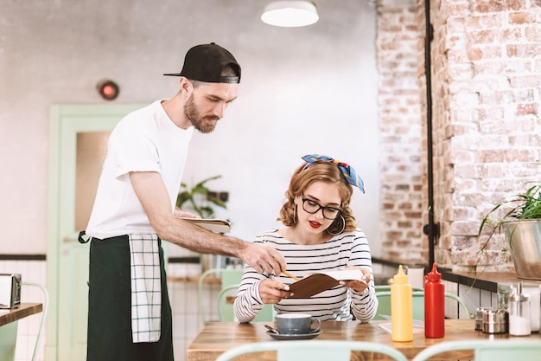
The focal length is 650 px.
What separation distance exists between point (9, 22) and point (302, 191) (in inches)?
157

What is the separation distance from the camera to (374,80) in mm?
5348

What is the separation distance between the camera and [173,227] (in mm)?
2152

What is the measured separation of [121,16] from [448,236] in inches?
134

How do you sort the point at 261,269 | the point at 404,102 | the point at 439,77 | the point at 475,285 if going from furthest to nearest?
the point at 404,102 > the point at 439,77 > the point at 475,285 > the point at 261,269

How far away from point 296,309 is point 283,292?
284 millimetres

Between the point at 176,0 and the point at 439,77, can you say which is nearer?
the point at 439,77

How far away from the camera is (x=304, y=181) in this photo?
234cm

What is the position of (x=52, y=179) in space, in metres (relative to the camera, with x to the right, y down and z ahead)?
(-1.75, -0.01, 5.24)

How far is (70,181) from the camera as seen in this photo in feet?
17.2

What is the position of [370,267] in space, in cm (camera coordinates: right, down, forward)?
(35, 30, 228)

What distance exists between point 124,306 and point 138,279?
106 mm

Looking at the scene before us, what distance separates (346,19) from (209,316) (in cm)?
265

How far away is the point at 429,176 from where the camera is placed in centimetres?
340

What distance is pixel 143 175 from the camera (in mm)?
2168

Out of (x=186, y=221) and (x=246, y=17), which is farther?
(x=246, y=17)

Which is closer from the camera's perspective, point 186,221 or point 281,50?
point 186,221

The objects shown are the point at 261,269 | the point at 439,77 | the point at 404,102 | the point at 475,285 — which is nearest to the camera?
the point at 261,269

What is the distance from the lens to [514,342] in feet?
4.15

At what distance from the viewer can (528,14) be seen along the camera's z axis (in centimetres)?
312

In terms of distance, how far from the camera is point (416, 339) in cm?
179

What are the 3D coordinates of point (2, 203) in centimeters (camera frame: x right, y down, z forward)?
(-218, 19, 530)

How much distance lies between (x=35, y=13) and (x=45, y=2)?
0.13m
